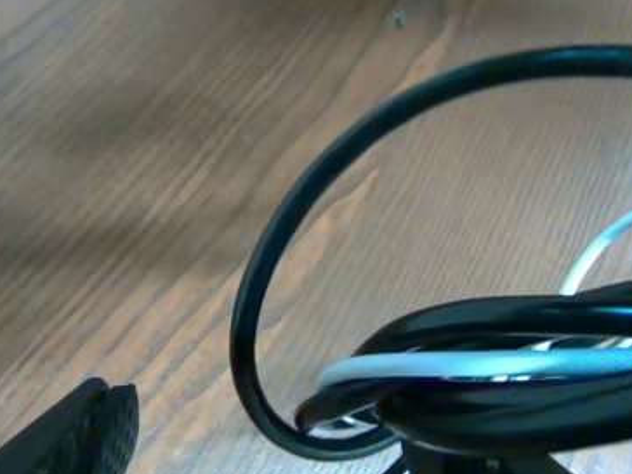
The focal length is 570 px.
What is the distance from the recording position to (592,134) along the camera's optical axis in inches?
15.52

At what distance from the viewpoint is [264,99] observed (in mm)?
327

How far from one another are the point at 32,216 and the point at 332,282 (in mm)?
157

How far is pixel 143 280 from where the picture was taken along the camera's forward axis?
0.275 metres

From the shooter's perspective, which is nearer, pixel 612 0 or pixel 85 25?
pixel 85 25

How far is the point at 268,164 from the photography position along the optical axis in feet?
1.032

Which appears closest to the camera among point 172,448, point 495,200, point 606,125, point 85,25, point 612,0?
point 172,448

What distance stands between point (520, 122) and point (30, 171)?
0.985ft

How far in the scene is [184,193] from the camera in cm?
29.5

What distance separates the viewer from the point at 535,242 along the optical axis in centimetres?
35.2

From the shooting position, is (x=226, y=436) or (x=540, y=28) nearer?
(x=226, y=436)

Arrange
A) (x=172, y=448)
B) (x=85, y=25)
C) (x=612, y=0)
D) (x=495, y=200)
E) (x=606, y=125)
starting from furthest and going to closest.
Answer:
(x=612, y=0) → (x=606, y=125) → (x=495, y=200) → (x=85, y=25) → (x=172, y=448)

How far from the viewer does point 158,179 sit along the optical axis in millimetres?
293

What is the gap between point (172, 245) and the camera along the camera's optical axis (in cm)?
28.4

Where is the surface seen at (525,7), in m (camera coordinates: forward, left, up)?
(0.416, -0.152, 0.168)

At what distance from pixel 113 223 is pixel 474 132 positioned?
0.228 meters

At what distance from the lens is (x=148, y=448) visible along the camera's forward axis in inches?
9.94

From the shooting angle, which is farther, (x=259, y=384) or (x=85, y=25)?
(x=85, y=25)

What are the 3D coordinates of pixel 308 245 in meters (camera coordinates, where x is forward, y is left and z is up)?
(0.307, 0.005, -0.004)

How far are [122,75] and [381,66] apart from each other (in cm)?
16.0

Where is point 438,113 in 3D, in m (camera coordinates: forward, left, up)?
(0.361, -0.077, 0.078)

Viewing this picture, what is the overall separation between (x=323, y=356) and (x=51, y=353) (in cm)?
13.1

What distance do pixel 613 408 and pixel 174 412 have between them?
22.6 cm
